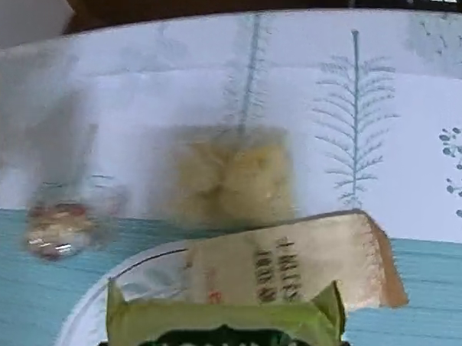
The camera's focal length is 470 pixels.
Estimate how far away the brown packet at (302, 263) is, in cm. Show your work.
Actual size ≈ 12.8 cm
Edges: (186, 272), (392, 257)
Size in the image = sqrt((392 - 186)^2 + (272 - 257)^2) = 207 px
Distance from the camera = focal length * actual size / size in the image = 470 * 12.8 / 207 = 29.1 cm
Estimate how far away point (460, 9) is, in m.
0.680
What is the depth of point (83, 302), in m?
0.321
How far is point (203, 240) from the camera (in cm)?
29.8
